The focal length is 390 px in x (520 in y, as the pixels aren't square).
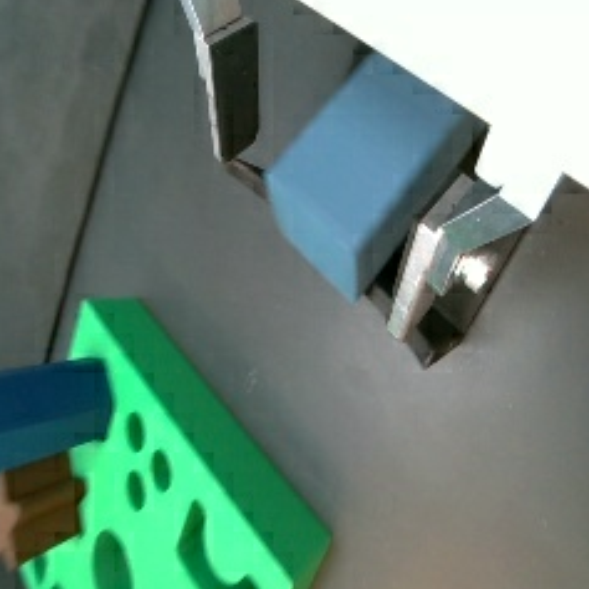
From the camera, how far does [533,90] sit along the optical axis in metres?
0.064

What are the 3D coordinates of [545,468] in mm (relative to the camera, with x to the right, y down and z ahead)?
(122, 63, 190)

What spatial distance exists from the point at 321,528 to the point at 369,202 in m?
0.171

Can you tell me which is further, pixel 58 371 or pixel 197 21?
pixel 58 371

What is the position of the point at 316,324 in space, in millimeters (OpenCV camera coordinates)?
(15, 15, 255)

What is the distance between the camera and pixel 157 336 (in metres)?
0.320

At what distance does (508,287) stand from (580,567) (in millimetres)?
103

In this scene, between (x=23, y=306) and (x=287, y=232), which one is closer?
(x=287, y=232)

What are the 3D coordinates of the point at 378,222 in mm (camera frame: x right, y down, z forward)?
(32, -21, 149)

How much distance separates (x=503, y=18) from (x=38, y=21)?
38.7 cm

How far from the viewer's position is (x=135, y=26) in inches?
13.25

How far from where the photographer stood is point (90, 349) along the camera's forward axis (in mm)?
304

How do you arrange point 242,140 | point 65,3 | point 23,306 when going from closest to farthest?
point 242,140 → point 65,3 → point 23,306

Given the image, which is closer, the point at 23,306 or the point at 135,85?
the point at 135,85

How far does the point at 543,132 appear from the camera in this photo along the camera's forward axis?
2.57 inches

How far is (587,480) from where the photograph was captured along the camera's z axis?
181mm

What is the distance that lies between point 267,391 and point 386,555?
108 mm

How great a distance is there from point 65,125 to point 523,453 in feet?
1.323

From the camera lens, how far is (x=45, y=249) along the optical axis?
388mm

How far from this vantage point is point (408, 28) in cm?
7.5

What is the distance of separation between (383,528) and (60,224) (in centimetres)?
36.1

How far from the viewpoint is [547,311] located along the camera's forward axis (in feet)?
0.620

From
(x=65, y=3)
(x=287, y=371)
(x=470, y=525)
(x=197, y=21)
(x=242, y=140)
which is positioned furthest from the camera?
(x=65, y=3)
